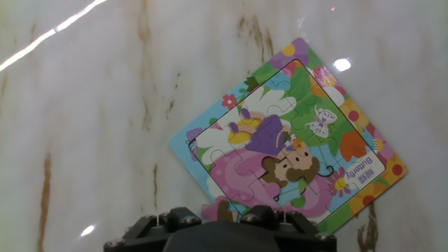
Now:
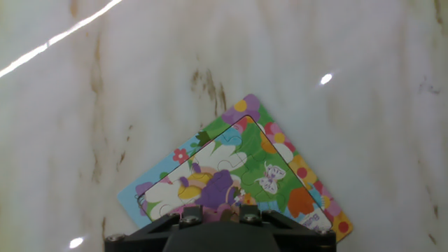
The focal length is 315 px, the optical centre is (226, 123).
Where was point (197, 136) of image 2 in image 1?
[245, 82]
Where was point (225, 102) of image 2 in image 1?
[272, 48]
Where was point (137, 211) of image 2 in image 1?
[189, 157]
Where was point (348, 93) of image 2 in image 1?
[398, 35]
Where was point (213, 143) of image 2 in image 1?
[262, 88]
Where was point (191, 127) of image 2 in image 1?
[238, 74]
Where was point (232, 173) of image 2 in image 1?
[281, 118]
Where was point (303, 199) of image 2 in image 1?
[355, 143]
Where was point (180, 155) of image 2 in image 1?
[229, 101]
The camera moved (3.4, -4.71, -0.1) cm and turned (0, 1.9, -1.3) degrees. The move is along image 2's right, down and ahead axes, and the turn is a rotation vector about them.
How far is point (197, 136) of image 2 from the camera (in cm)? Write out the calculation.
In image 1: (245, 82)
Lens distortion: small
With the camera's turn undone = (245, 82) rotated by (0, -1.9, 1.3) degrees = (235, 82)
Disparity in y = 82 - 136 = -54 px
Pixels from centre = 82 - 123 = -41 px
Depth = (focal length · move down - pixels from centre · move ahead) / disparity = (315 · (-4.71) - (-41) · (-0.1)) / (-54) = (-1483.65 - 4.1) / (-54) = -1487.75 / (-54) = 27.6 cm
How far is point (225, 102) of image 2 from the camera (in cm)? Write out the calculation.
In image 1: (272, 48)
Lens distortion: small
With the camera's turn undone = (272, 48) rotated by (0, -1.9, 1.3) degrees = (263, 49)
Disparity in y = 49 - 102 = -53 px
Pixels from centre = 49 - 123 = -74 px
Depth = (focal length · move down - pixels from centre · move ahead) / disparity = (315 · (-4.71) - (-74) · (-0.1)) / (-53) = (-1483.65 - 7.4) / (-53) = -1491.05 / (-53) = 28.1 cm
